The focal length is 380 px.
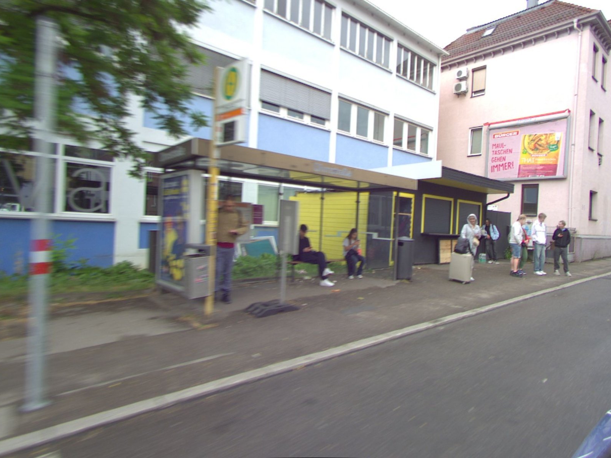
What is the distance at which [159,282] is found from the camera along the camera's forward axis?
22.8 feet

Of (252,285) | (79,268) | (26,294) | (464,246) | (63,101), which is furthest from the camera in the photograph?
(464,246)

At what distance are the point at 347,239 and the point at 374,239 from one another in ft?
4.67

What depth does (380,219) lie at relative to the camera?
11.0 metres

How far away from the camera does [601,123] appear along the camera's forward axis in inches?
708

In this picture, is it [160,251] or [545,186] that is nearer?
[160,251]

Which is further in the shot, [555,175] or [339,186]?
[555,175]

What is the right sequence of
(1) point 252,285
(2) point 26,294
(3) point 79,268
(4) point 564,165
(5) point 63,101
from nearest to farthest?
(5) point 63,101
(2) point 26,294
(1) point 252,285
(3) point 79,268
(4) point 564,165

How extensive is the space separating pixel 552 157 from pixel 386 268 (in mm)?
12022

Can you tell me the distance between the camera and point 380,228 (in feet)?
36.3

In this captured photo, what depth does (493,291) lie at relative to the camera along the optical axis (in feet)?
27.1

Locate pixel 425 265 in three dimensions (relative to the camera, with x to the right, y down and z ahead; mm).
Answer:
(3852, 1129, 12032)

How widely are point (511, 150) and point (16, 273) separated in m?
20.3

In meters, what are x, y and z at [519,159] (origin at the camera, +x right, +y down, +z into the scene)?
(10.69, -3.32, 18.65)

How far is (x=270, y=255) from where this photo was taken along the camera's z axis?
11.8 meters

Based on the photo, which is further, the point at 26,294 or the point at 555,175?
the point at 555,175

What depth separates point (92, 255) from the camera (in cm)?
991

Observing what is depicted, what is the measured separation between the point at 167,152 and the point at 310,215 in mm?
6951

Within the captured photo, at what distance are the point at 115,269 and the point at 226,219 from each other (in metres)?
4.19

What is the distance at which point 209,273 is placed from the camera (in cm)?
550

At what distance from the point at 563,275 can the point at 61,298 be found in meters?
12.8

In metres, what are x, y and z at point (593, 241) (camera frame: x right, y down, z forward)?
(13.42, 0.54, 17.34)

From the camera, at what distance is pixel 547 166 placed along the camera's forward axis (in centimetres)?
1762
